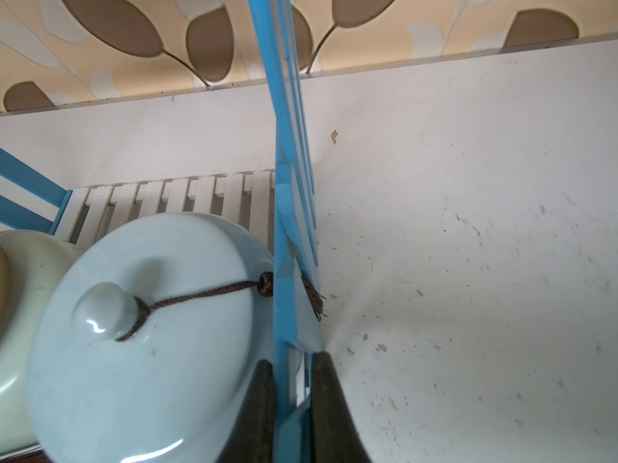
Prompt: How far into the scene is the spot at (x=170, y=446), counting from the camera?
(1) 0.088 m
(2) 0.026 m
(3) 0.047 m
Response: 1

Prompt: what is distance of the spot at (x=355, y=315) to the camera
(1) 0.123 m
(2) 0.229 m
(3) 0.035 m
(4) 0.066 m
Response: 2

Prompt: Of the spot at (x=213, y=379) and the spot at (x=471, y=252), which one is farther from the camera?
(1) the spot at (x=213, y=379)
(2) the spot at (x=471, y=252)
Response: 2

Prompt: Seen from the camera, which is farther off, the spot at (x=556, y=54) or the spot at (x=396, y=313)?
(1) the spot at (x=556, y=54)
(2) the spot at (x=396, y=313)
Response: 1

Prompt: The spot at (x=559, y=215) closer than 0.6 m to the lens?
(1) Yes
(2) No
Response: 1

